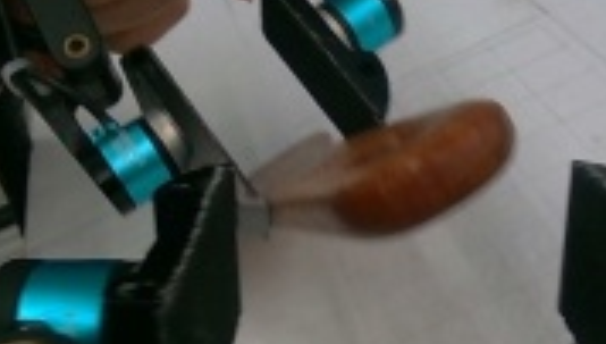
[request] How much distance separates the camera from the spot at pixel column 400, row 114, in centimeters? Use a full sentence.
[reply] The spot at pixel column 400, row 114 is at a depth of 30.2 centimeters.
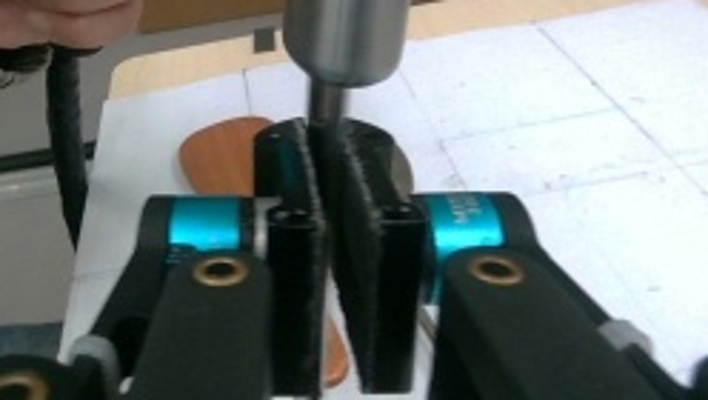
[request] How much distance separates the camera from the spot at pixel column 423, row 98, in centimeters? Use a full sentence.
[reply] The spot at pixel column 423, row 98 is at a depth of 47.9 centimeters.
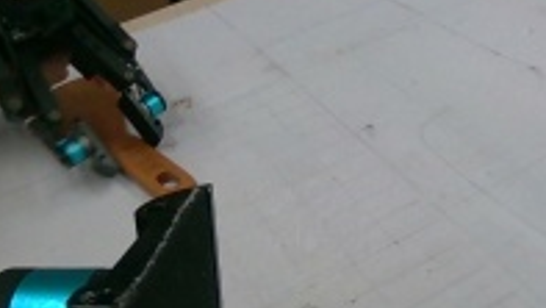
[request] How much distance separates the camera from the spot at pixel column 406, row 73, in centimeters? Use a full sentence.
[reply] The spot at pixel column 406, row 73 is at a depth of 42.3 centimeters.
